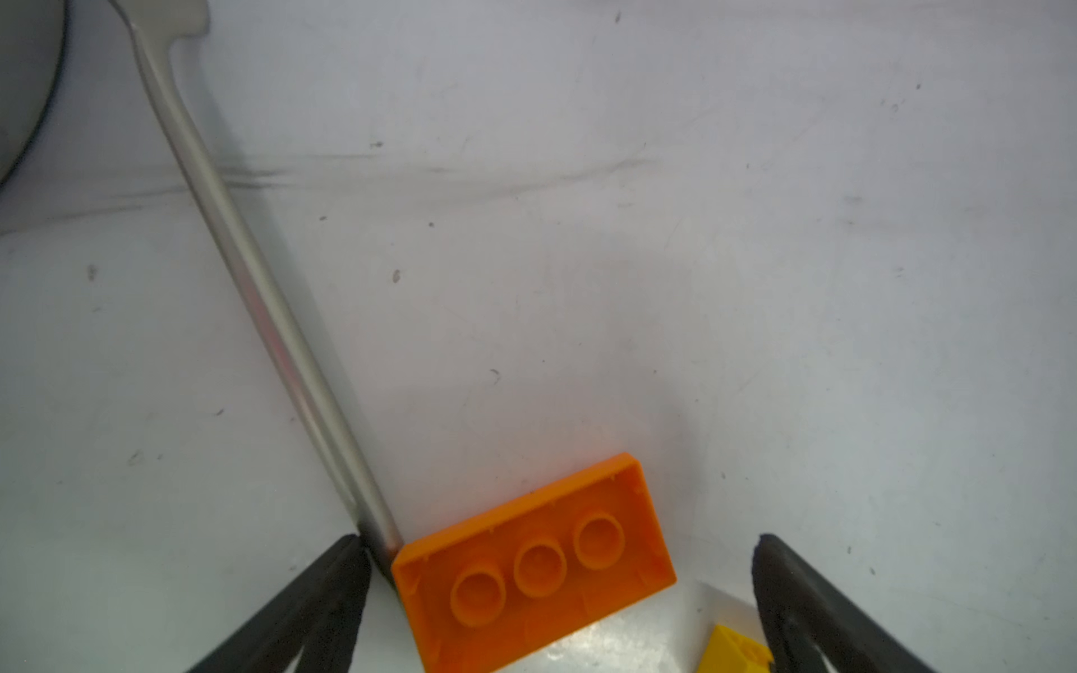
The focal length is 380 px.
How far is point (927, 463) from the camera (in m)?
0.123
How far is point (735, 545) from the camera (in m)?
0.113
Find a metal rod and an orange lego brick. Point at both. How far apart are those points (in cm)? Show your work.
Metal rod: pixel (244, 262), depth ≈ 9.6 cm
Orange lego brick: pixel (533, 568), depth ≈ 9.2 cm
Difference across the image ≈ 10.2 cm
Depth difference = 9.6 − 9.2 = 0.4 cm
Distance = √(difference across the image² + depth difference²) = √(10.2² + 0.4²) = 10.2 cm
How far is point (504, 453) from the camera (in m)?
0.104
